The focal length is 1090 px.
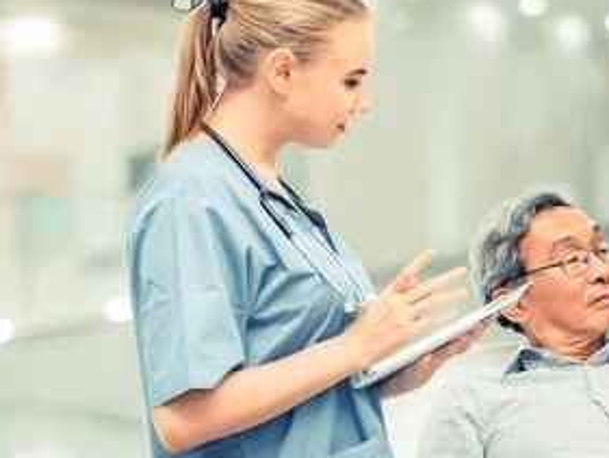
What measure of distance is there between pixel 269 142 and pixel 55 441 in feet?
9.41

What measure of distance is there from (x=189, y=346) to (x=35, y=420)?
318 cm

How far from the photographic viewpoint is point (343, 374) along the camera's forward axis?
1.11 m

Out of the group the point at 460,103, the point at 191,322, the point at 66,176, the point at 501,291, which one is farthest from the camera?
the point at 66,176

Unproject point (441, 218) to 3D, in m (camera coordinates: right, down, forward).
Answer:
(0.47, -0.04, 3.73)

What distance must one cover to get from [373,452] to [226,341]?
0.25 metres

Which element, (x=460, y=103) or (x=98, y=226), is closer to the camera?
(x=460, y=103)

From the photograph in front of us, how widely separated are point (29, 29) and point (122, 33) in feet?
1.20

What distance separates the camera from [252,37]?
1.21 metres

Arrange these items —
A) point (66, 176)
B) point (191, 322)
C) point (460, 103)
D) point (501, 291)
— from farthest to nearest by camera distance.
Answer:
point (66, 176), point (460, 103), point (501, 291), point (191, 322)

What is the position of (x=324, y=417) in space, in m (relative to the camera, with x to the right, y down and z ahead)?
(0.02, 0.21, 1.21)

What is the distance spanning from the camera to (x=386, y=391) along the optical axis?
4.35 ft

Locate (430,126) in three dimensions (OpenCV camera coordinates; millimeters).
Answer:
(429, -348, 3714)

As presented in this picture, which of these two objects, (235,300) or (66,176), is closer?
(235,300)

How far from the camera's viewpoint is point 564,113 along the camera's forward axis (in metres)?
3.63

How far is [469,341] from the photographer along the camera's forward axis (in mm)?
1342

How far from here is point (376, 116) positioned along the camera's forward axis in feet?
12.1

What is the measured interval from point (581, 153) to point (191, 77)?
254cm

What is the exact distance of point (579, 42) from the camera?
357 centimetres

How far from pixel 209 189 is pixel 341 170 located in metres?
2.49

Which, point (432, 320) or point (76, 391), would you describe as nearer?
point (432, 320)

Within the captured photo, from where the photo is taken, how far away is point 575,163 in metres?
3.58

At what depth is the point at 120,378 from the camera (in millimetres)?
4534
